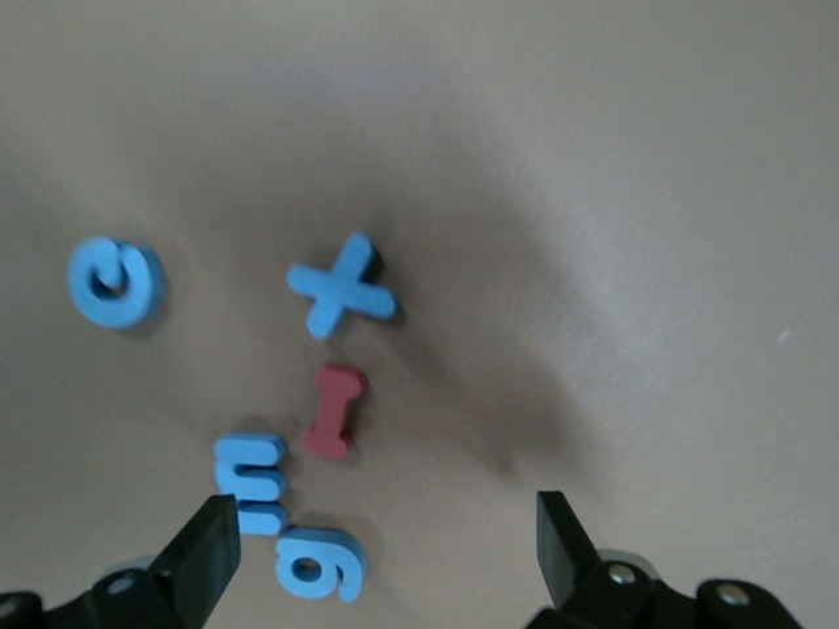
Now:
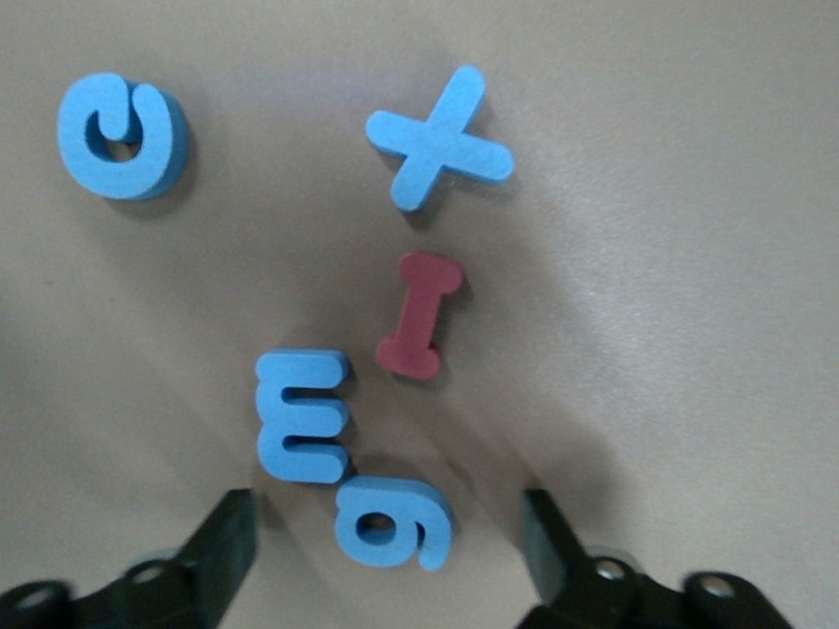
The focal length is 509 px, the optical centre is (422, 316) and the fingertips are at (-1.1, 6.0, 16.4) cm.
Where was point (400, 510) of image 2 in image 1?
[324, 556]
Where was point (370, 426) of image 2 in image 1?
[303, 491]
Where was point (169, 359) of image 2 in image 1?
[153, 440]
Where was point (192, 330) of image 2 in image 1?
[168, 419]
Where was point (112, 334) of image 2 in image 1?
[110, 421]
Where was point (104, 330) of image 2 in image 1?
[104, 418]
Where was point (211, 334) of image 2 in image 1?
[182, 422]
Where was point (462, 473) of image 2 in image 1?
[373, 527]
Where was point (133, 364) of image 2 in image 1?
[126, 444]
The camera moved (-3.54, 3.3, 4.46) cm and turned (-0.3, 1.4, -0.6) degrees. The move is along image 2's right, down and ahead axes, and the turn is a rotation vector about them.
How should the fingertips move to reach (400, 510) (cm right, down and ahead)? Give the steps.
In image 1: (324, 556)
Lens distortion: small
Corrected for the turn = (324, 556) rotated by (0.3, -1.4, 0.6) degrees = (309, 553)
Disparity in x = 309 - 400 = -91 px
Pixels from centre = 309 - 422 = -113 px
Depth = (focal length · move right - pixels from centre · move ahead) / disparity = (509 · (-3.54) - (-113) · 4.46) / (-91) = (-1801.86 - (-503.98)) / (-91) = -1297.88 / (-91) = 14.3 cm
Right of the camera = (x - centre x) · depth / focal length = (400 - 422) · 14.3 / 509 = -0.6 cm
Down from the camera = (y - centre y) · depth / focal length = (510 - 316) · 14.3 / 509 = 5.5 cm
From the fingertips = (right, down, depth) - fingertips = (-0.6, 5.5, 14.3) - (-1.1, 6.0, 16.4) = (0.5, -0.5, -2.1) cm
Between the fingers? yes
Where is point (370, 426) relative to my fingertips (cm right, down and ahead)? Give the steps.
In image 1: (303, 491)
Lens distortion: small
Corrected for the turn = (303, 491) rotated by (0.3, -1.4, 0.6) degrees = (288, 488)
Disparity in x = 288 - 370 = -82 px
Pixels from centre = 288 - 422 = -134 px
Depth = (focal length · move right - pixels from centre · move ahead) / disparity = (509 · (-3.54) - (-134) · 4.46) / (-82) = (-1801.86 - (-597.64)) / (-82) = -1204.22 / (-82) = 14.7 cm
Right of the camera = (x - centre x) · depth / focal length = (370 - 422) · 14.7 / 509 = -1.5 cm
Down from the camera = (y - centre y) · depth / focal length = (426 - 316) · 14.7 / 509 = 3.2 cm
From the fingertips = (right, down, depth) - fingertips = (-1.5, 3.2, 14.7) - (-1.1, 6.0, 16.4) = (-0.4, -2.8, -1.7) cm
Between the fingers? no
